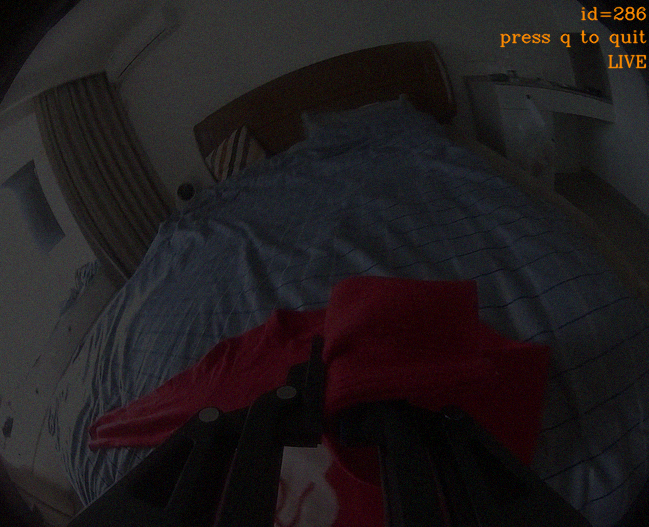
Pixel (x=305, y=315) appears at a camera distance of 35.0cm.
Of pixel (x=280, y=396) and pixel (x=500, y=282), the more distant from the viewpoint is pixel (x=500, y=282).
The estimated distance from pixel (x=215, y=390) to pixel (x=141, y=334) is 34.4cm.
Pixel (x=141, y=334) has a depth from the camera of 47.1cm.
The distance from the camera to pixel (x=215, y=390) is 29.9cm.
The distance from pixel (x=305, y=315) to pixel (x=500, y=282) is 27.0cm.
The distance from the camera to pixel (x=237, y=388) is 29.3cm.
